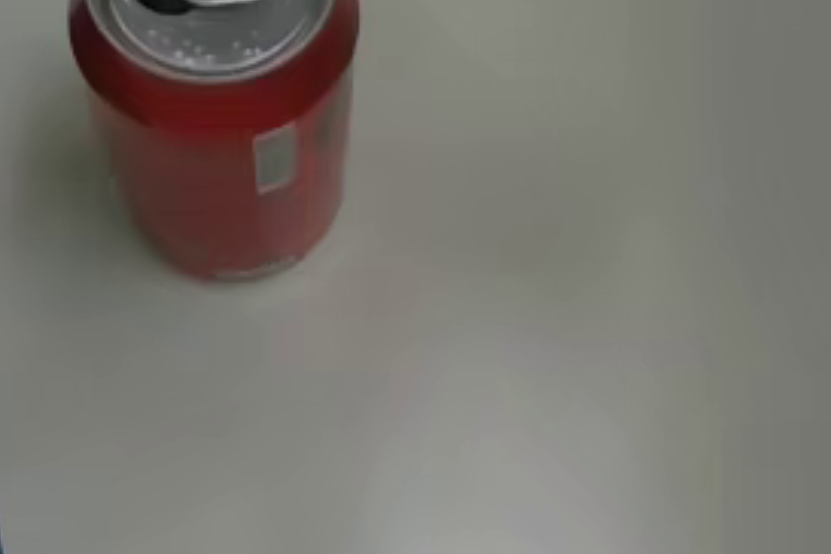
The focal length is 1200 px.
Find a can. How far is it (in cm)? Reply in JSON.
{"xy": [214, 59], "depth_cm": 25.7}
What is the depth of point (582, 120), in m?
0.402
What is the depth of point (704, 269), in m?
0.386
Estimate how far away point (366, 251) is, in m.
0.374
